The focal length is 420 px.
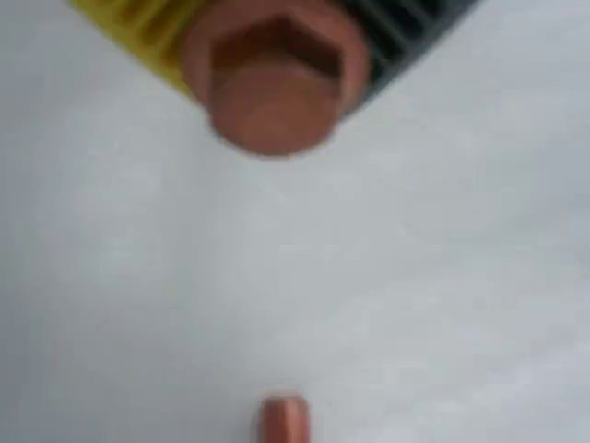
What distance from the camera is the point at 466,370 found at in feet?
0.600

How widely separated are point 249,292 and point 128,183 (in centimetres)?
7.5

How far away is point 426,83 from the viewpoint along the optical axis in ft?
0.540

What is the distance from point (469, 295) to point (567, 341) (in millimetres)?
43

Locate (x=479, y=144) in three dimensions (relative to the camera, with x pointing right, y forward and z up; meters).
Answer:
(0.076, 0.165, 0.028)

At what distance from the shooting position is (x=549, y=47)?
0.155m

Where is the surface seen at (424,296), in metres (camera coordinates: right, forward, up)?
(0.060, 0.180, -0.034)

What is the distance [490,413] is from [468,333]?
38 millimetres

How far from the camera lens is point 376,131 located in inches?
6.74

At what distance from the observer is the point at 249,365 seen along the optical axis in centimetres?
20.0

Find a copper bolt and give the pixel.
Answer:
(275, 92)

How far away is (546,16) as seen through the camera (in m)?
0.153

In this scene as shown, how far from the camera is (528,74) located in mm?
158

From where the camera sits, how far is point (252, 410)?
0.670 ft

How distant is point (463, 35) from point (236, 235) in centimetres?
12.2
